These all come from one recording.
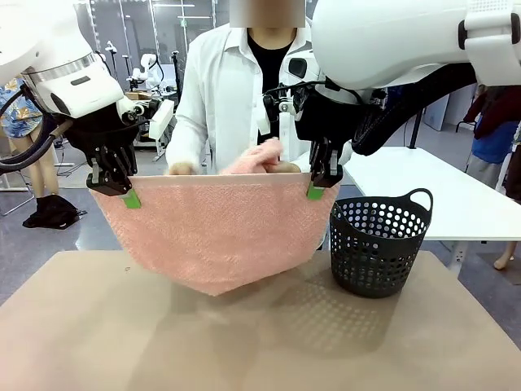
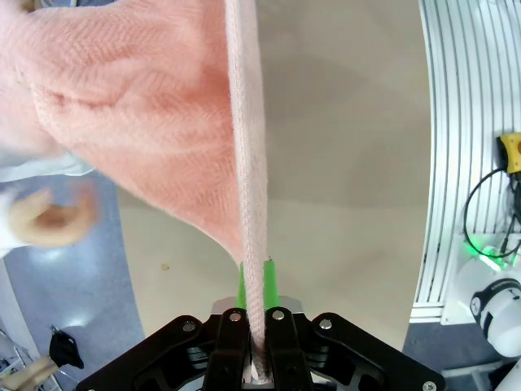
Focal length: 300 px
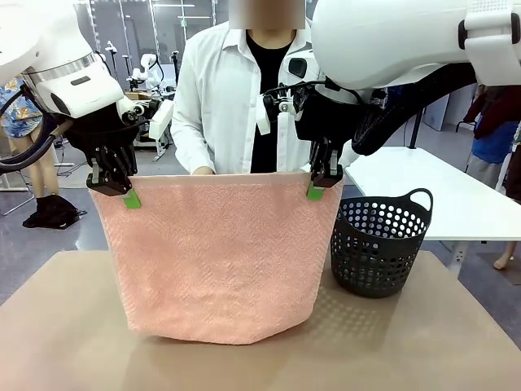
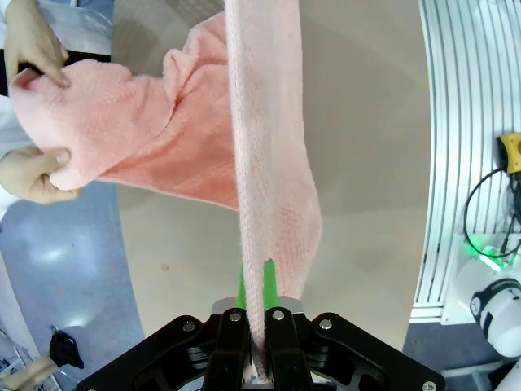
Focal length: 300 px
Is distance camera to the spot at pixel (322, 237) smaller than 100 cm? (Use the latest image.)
Yes.

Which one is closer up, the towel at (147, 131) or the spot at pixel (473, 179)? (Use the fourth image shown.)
The towel at (147, 131).

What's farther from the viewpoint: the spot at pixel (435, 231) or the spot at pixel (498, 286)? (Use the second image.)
The spot at pixel (435, 231).

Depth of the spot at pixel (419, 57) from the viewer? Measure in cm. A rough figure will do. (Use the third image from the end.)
39 cm.

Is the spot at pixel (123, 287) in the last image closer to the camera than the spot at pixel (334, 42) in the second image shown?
No.

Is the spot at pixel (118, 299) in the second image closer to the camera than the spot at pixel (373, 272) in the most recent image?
No.

